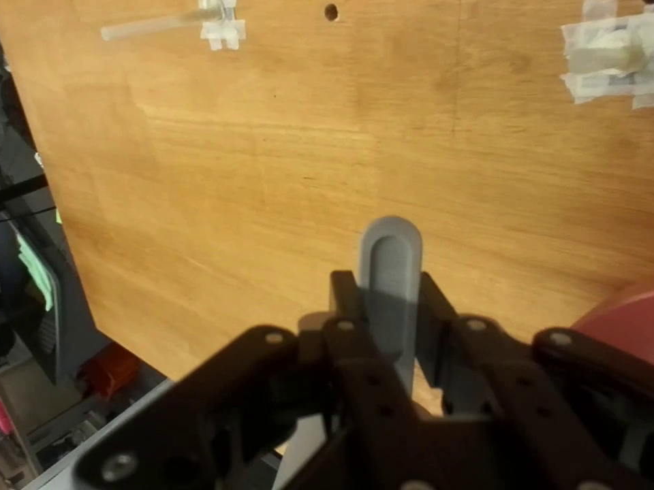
Is the spot at <48, 418> nearer to the camera than the spot at <231, 202>, or the other way round? Format: JSON

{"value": "spot at <231, 202>"}

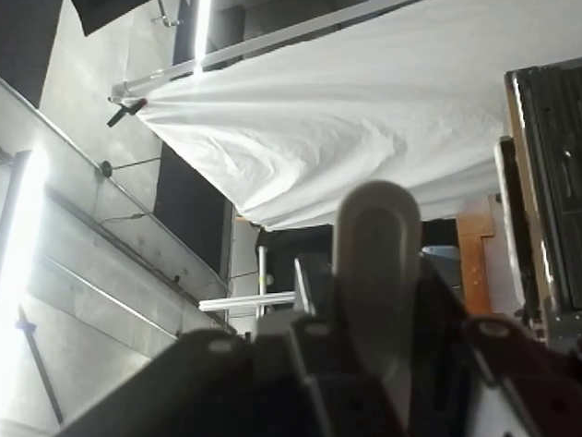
Is the spot at <484, 283> nearer to the camera than the spot at <226, 231>, or the other way round? Format: JSON

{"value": "spot at <484, 283>"}

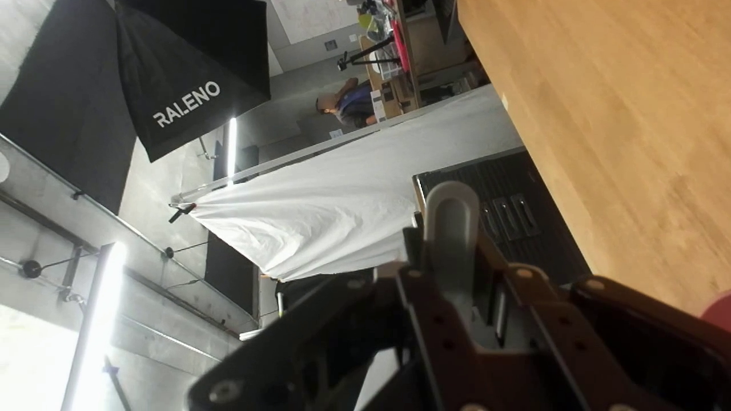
Is the spot at <95, 304> nearer to the camera than the spot at <316, 48>, or the other way round? Format: JSON

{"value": "spot at <95, 304>"}

